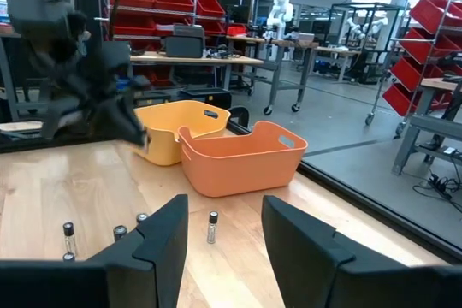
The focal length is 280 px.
### up or down, end-effector frame, gripper line to the batteries at pixel x=212, y=227, how far
down by 14.6 cm

### Along the direction of approach, how far does the batteries at pixel x=212, y=227 lie ahead of the tips?
~19.2 cm

